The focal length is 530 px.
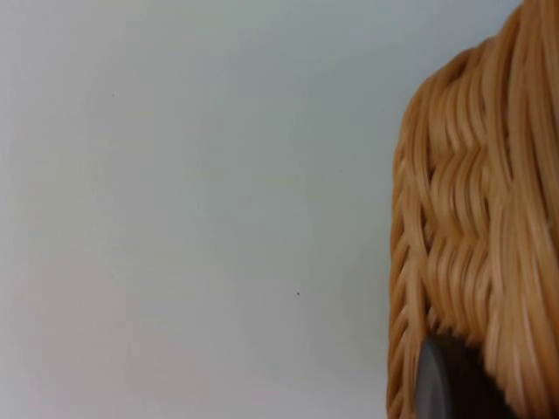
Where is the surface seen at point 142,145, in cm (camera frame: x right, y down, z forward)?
(-5.7, -3.0, 22.1)

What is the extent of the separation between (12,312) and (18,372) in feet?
0.07

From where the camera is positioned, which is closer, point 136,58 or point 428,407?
point 428,407

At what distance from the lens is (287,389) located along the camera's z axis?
24.9cm

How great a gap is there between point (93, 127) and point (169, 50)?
46mm

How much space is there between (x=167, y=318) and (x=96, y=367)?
33mm

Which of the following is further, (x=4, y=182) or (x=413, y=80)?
(x=413, y=80)

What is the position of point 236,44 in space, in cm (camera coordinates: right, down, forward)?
(-2.1, -7.7, 23.8)

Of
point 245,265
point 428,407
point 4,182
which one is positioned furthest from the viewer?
point 245,265

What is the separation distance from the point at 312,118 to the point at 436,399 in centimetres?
17.4

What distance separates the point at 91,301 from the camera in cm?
21.2

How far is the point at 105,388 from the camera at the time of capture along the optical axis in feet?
0.71

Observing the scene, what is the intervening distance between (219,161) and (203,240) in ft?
0.12

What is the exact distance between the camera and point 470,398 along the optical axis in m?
0.09

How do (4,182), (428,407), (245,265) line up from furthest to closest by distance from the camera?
(245,265) → (4,182) → (428,407)

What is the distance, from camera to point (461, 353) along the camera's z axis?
106 mm

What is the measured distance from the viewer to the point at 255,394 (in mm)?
242

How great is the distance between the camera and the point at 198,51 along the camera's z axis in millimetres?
231

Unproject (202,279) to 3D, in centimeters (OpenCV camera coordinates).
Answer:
(-3.5, 2.6, 23.2)

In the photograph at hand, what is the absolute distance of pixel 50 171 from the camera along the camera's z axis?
0.676 ft

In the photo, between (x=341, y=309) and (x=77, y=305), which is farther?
(x=341, y=309)

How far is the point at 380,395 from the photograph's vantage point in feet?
0.89

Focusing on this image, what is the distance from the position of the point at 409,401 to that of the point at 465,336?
0.03 meters
